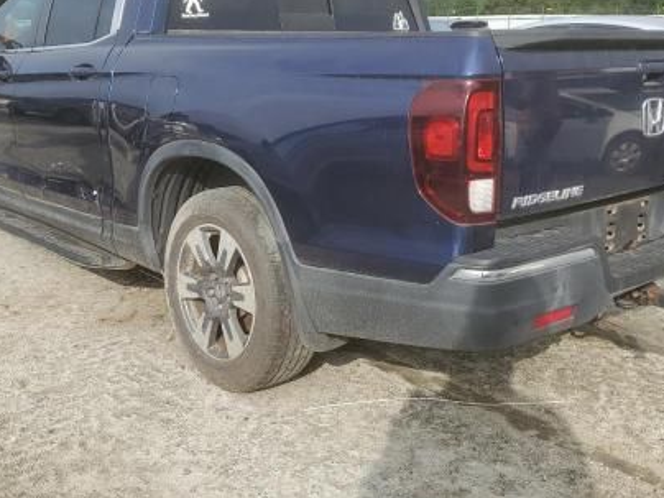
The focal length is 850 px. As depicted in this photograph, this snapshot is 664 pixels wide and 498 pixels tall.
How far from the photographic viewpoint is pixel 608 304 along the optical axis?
286 centimetres

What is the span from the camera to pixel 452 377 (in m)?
3.61

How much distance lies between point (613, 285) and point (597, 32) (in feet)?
2.78

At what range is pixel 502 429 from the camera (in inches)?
125

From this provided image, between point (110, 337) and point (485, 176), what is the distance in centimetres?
226

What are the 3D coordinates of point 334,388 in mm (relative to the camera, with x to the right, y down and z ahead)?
(9, 569, 3499)

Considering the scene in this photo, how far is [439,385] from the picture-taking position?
11.6ft

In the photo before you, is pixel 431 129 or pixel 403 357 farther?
pixel 403 357

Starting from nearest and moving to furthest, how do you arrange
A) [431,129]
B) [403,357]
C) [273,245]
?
[431,129], [273,245], [403,357]

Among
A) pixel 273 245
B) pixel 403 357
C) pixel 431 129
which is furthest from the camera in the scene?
pixel 403 357

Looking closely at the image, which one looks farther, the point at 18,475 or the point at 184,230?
the point at 184,230

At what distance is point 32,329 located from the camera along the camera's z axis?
13.6 feet

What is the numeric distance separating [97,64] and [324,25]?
1.13m

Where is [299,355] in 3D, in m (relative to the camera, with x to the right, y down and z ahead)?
(-0.12, 0.41, 3.25)

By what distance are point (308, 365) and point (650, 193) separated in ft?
5.02

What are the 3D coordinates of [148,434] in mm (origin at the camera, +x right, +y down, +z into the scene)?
(-672, 678, 3124)

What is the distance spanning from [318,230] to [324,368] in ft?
3.38

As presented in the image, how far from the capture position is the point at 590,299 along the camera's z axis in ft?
9.00

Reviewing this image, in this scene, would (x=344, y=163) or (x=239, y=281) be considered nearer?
(x=344, y=163)

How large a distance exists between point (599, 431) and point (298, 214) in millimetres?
1364

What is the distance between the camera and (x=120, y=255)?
12.9 ft

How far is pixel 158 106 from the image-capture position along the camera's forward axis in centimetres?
338

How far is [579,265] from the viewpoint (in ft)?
8.75
